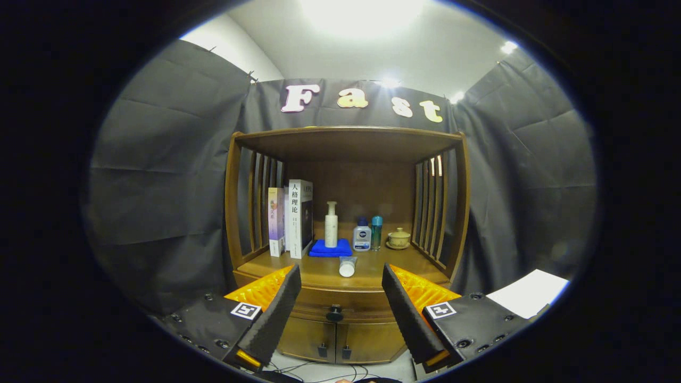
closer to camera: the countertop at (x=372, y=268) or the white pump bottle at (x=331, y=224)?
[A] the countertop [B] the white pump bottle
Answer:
[A]
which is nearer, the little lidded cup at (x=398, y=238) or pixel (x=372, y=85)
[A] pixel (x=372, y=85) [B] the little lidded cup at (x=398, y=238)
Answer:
[B]
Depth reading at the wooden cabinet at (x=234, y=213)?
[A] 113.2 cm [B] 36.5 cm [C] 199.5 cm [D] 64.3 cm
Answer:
[B]
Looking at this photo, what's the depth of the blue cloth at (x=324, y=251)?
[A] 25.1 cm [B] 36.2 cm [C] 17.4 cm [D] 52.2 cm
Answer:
[D]
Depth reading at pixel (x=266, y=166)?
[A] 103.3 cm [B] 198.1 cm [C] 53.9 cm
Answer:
[C]
